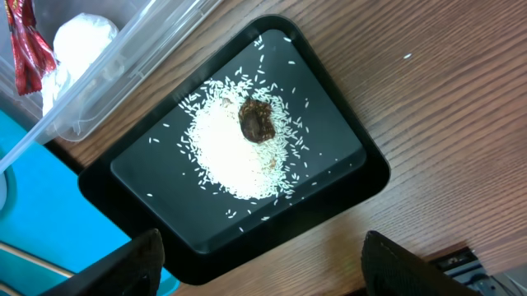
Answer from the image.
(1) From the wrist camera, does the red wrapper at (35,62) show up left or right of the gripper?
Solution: From what I can see, left.
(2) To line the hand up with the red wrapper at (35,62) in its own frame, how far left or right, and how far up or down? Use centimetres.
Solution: The gripper should go 20 centimetres left and 4 centimetres up.
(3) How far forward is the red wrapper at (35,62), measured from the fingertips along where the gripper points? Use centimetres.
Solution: Still 17 centimetres.
